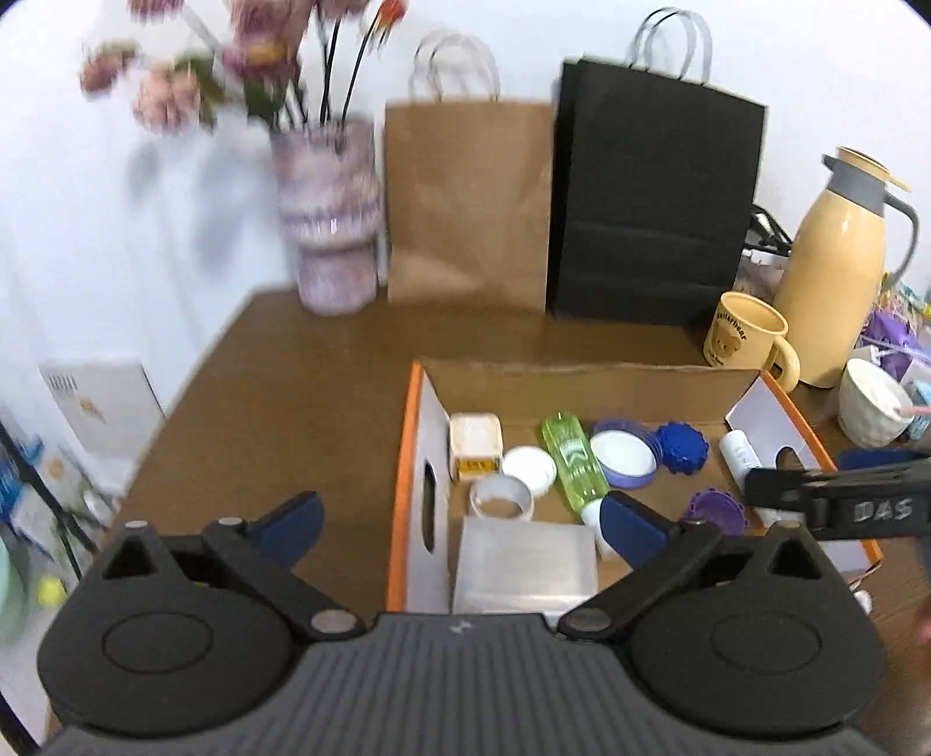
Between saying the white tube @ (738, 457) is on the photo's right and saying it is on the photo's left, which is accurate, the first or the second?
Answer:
the first
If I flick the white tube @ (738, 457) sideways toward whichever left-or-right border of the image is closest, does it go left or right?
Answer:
right
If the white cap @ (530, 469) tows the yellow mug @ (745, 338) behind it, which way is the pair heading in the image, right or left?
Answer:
left
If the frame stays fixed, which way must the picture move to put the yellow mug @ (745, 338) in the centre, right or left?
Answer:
left
